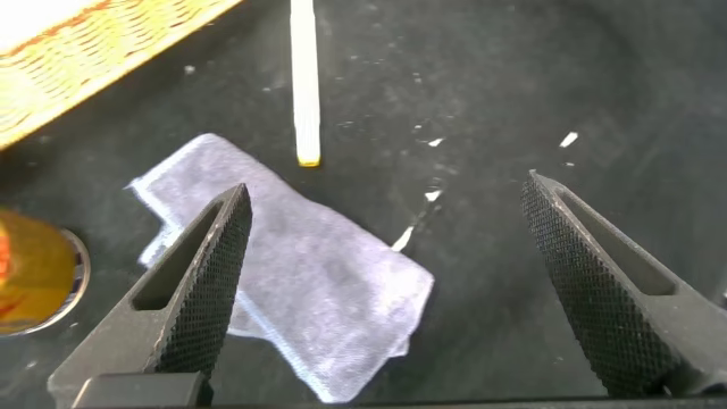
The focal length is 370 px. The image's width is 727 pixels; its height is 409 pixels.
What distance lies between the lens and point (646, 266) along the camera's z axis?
0.081 m

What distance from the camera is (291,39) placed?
293 mm

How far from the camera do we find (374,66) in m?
0.303

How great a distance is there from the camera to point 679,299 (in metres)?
0.073

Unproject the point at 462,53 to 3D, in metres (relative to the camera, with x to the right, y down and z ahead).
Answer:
(0.095, -0.133, 0.326)

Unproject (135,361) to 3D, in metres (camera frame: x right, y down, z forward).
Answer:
(-0.039, 0.028, 0.064)

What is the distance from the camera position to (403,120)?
0.296m

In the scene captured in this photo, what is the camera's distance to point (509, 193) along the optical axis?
300 mm

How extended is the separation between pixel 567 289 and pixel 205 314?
92 mm

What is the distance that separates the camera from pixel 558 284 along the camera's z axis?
0.334ft

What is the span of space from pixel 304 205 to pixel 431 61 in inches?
6.96

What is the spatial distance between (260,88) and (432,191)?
153 millimetres

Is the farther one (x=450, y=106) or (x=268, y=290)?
(x=450, y=106)

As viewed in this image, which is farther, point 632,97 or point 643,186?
point 632,97

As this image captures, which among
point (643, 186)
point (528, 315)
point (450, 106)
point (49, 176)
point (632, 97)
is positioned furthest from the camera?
point (632, 97)

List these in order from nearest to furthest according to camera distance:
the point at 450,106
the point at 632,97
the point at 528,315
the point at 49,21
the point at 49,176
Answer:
1. the point at 49,21
2. the point at 49,176
3. the point at 528,315
4. the point at 450,106
5. the point at 632,97

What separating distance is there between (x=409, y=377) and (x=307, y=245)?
11.4cm

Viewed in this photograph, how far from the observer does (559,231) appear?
0.100 m

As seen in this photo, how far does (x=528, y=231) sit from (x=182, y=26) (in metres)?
0.308

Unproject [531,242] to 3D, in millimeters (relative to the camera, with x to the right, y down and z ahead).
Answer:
(140, 32, 293)

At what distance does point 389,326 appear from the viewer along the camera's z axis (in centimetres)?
22.5

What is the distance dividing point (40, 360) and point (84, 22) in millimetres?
194

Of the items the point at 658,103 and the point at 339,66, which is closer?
the point at 339,66
